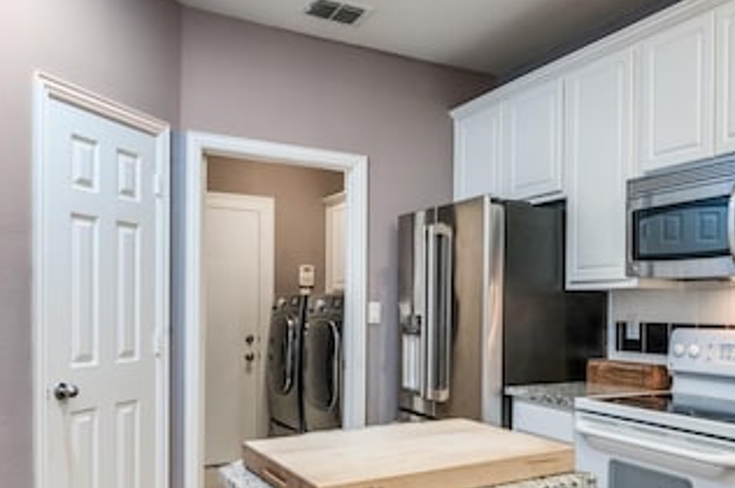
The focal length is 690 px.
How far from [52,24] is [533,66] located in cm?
248

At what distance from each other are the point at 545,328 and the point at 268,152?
1.67 meters

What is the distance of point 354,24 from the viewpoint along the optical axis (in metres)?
3.70

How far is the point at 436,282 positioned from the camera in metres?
3.38

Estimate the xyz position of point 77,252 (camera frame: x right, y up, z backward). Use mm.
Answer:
(-1105, -50, -2862)

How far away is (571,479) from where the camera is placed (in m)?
1.31

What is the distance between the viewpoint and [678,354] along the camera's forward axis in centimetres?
279

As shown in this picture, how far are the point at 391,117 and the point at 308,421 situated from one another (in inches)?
84.5

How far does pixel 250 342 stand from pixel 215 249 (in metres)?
0.75

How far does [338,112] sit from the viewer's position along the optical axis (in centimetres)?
389

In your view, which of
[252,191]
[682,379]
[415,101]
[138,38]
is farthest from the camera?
[252,191]

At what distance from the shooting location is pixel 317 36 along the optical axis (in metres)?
3.86

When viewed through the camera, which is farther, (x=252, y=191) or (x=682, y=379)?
(x=252, y=191)

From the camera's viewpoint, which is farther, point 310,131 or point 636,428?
point 310,131

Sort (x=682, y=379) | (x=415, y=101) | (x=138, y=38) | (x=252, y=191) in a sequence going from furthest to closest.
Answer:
(x=252, y=191) > (x=415, y=101) > (x=138, y=38) > (x=682, y=379)

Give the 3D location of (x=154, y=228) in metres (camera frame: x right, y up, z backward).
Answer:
(-0.94, 0.05, -3.28)

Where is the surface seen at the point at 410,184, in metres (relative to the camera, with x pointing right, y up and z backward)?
(0.26, 0.33, -4.03)

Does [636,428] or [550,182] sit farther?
[550,182]

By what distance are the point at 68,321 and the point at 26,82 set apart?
86 centimetres

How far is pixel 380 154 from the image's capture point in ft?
13.0

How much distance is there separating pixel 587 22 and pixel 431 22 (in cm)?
79

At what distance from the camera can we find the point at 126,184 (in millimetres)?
3153

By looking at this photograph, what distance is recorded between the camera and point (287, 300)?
514 cm
